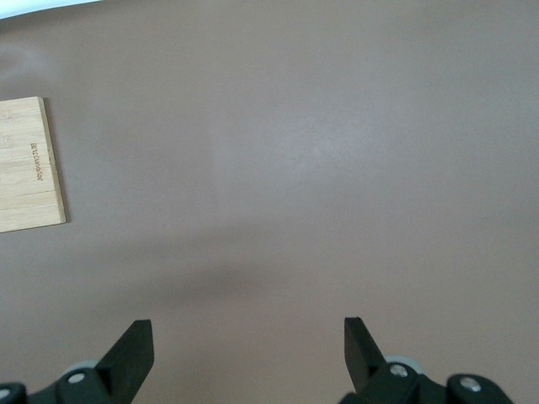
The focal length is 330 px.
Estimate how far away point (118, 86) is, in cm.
60.3
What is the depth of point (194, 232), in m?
0.62
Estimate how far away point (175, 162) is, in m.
0.61
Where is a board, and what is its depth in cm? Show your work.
Pixel: (30, 195)
Edges: (14, 99), (33, 227)
Size in pixels = sqrt((33 - 14)**2 + (227 - 99)**2) = 129 px
Actual size ~ 23.7 cm
Distance = focal length * actual size / size in pixels = 330 * 23.7 / 129 = 60.6 cm
